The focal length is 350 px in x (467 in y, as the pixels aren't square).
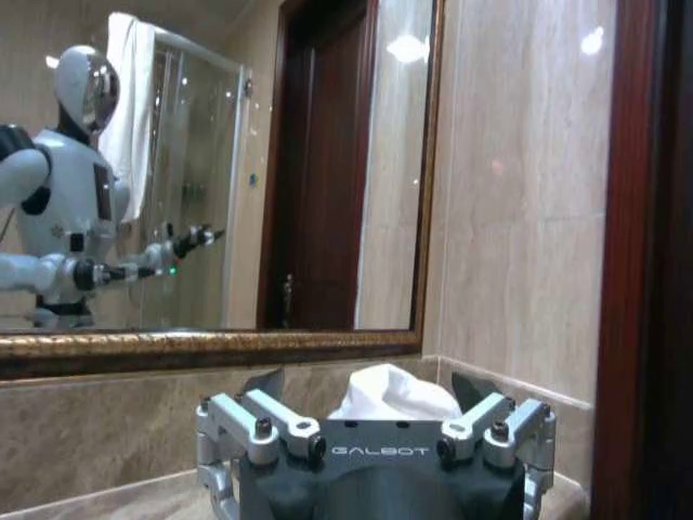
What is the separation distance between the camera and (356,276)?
1.137 m

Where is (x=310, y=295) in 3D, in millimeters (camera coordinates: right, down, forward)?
(-159, 93, 1368)

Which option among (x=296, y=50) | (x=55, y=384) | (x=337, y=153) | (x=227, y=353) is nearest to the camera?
(x=55, y=384)

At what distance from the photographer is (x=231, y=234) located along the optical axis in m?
1.856

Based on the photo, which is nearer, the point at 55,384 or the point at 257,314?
the point at 55,384

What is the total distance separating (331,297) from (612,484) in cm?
85.1

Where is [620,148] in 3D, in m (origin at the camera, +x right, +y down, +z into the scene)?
(0.493, -0.156, 0.643)

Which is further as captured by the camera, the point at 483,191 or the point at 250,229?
the point at 250,229

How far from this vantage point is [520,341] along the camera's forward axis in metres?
0.768

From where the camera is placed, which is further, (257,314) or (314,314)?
(257,314)

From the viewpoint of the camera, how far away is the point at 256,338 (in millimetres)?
600

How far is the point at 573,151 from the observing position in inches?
28.53

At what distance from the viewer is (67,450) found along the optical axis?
44.6cm

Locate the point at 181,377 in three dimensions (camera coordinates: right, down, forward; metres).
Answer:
(-0.256, 0.129, 0.529)

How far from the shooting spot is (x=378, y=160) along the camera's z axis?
44.18 inches

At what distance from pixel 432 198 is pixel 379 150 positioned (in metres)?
0.305

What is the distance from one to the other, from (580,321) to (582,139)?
27.6 centimetres

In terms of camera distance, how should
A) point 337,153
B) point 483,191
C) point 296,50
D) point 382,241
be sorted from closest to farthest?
1. point 483,191
2. point 382,241
3. point 337,153
4. point 296,50

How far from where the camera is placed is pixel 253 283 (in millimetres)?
1664

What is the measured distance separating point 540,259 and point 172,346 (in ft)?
2.347

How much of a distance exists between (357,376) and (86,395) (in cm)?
41.4

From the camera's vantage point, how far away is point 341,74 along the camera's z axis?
133.8 cm

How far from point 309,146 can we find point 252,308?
2.025 feet
